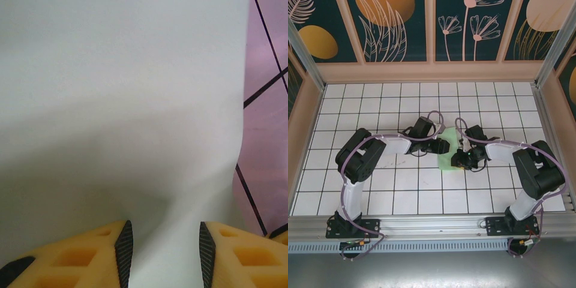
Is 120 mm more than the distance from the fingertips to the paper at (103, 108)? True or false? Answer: true
